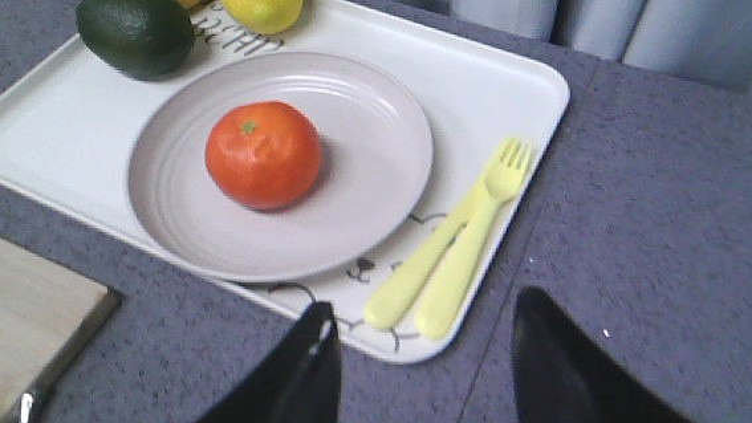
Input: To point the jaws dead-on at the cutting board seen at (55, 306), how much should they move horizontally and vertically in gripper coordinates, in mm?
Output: Left 213 mm, down 138 mm.
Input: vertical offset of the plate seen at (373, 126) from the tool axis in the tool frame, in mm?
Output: Down 73 mm.
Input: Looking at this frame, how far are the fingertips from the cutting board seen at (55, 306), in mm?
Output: Roughly 343 mm.
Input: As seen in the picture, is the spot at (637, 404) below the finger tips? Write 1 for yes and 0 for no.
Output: 1.
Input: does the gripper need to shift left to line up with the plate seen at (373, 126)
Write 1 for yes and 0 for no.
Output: 1
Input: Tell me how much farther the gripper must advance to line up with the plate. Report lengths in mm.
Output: Roughly 372 mm.
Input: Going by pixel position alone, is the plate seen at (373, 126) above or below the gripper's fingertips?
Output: Above.
